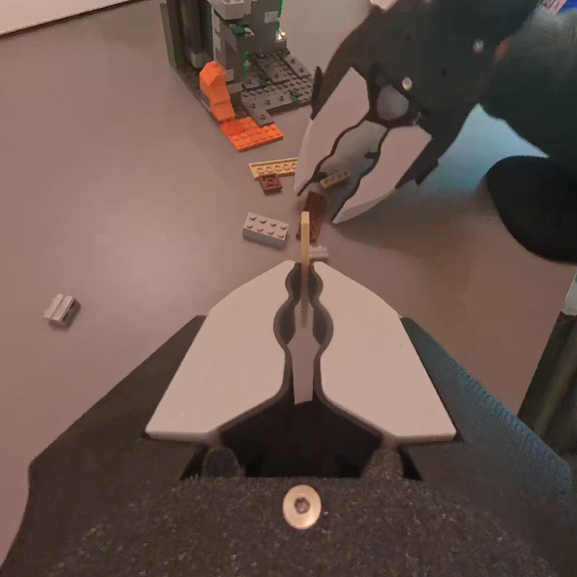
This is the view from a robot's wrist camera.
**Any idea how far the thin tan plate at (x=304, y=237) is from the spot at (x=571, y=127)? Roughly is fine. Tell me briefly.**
I get 0.29 m.

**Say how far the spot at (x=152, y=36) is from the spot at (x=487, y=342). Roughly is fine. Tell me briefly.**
It's about 0.43 m.

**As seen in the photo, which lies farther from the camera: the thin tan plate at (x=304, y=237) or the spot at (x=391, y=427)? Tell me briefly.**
That's the thin tan plate at (x=304, y=237).

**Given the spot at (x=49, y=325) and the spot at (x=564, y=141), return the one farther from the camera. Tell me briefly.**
The spot at (x=564, y=141) lies farther out.

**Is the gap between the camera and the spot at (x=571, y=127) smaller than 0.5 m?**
Yep

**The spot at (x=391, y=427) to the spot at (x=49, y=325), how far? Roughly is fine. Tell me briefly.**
It's about 0.21 m.

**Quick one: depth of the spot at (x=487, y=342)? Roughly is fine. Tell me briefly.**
Roughly 0.24 m from the viewpoint.

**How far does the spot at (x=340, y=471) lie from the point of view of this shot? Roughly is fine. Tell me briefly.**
About 0.17 m from the camera.

